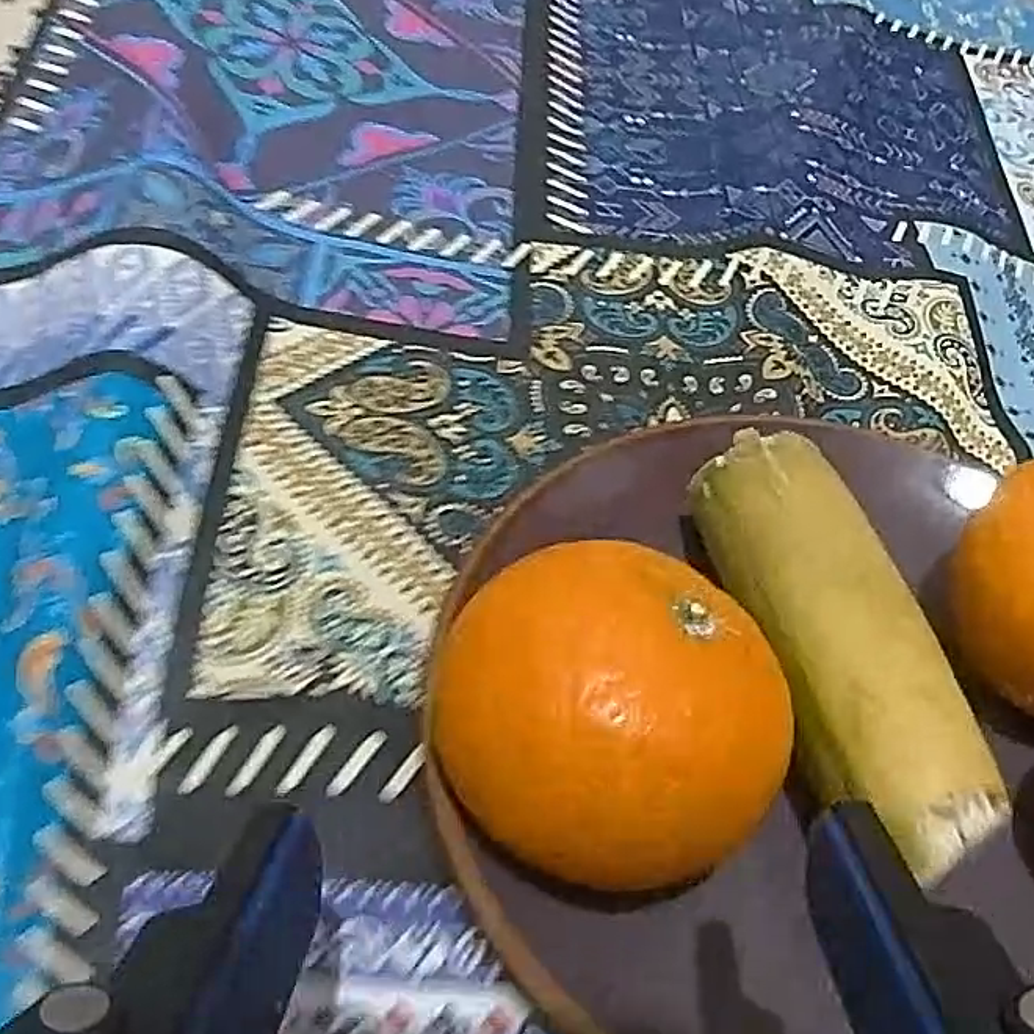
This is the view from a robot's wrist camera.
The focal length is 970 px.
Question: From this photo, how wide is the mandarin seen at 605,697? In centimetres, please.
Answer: About 6.1 centimetres across.

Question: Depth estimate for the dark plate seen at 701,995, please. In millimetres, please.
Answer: About 155 millimetres from the camera.

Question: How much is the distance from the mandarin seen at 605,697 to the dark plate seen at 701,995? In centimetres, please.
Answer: Approximately 5.8 centimetres.

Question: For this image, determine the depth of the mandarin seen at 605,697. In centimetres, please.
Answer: It's about 14.6 centimetres away.

